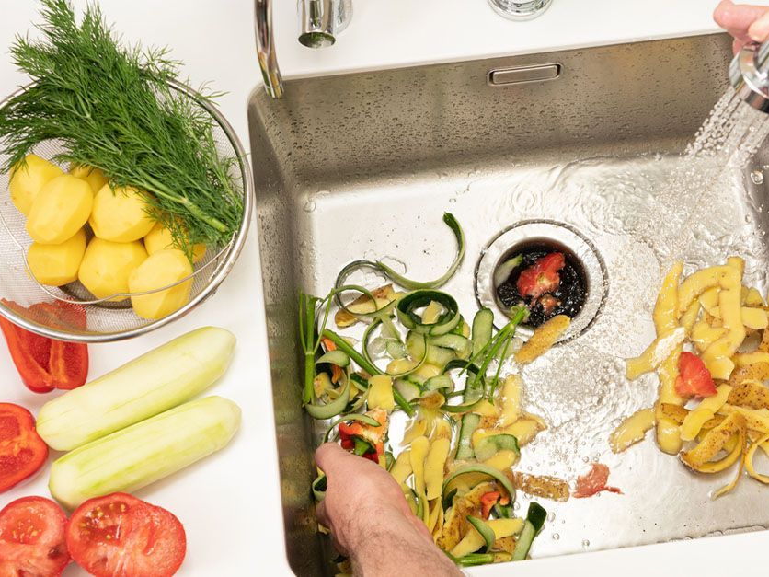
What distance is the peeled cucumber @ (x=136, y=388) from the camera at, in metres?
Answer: 0.784 m or so.
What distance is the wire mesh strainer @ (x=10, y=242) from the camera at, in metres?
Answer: 0.800 m or so.
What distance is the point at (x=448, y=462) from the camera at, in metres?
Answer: 0.960 m or so.
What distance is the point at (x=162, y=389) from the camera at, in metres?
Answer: 0.787 m or so.
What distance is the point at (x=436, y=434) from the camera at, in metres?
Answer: 0.968 m or so.
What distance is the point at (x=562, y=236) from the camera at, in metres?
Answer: 1.041 m or so.
